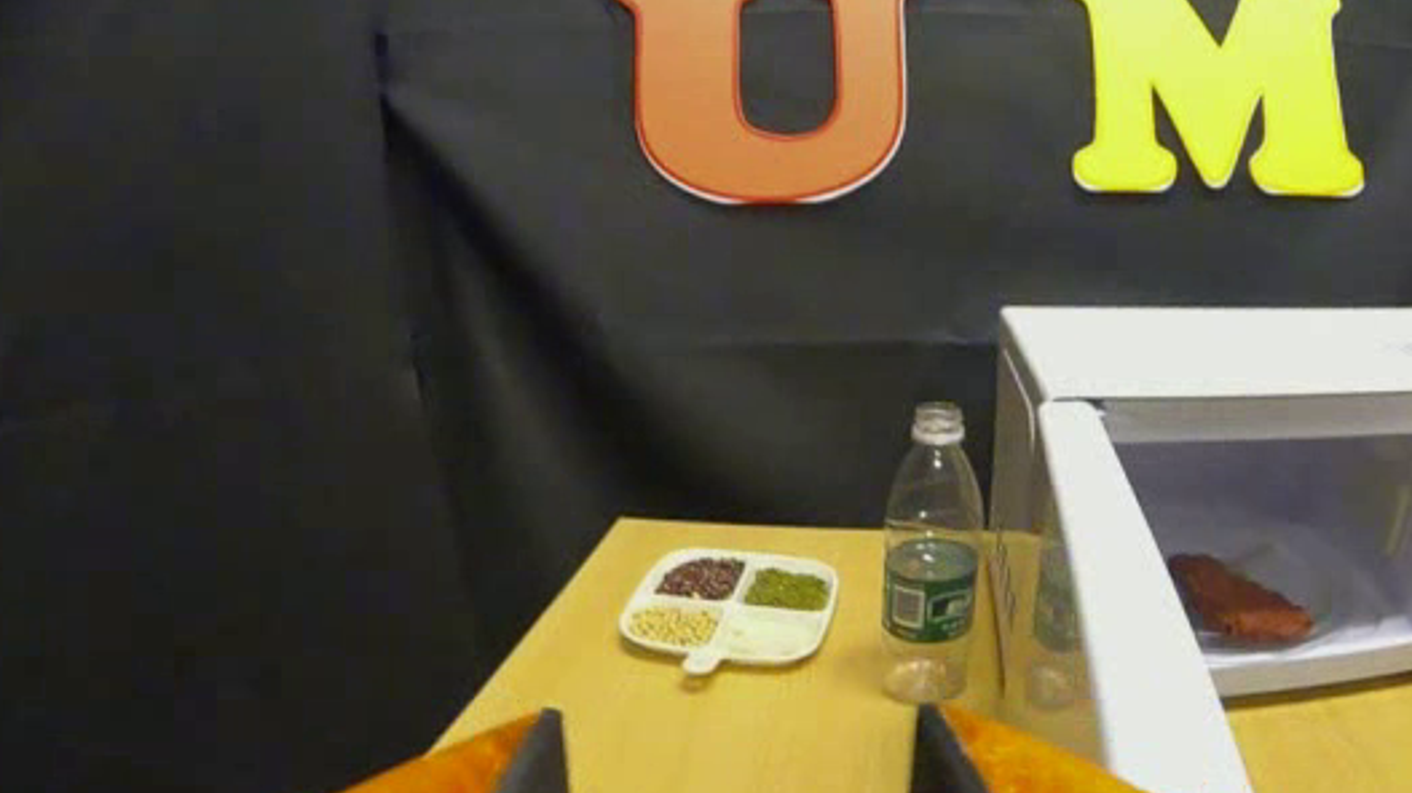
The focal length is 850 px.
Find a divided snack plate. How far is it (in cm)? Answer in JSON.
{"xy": [697, 620], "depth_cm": 60.5}
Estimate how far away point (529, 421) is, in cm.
87.1
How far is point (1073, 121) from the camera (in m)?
0.812
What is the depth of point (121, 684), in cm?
54.6
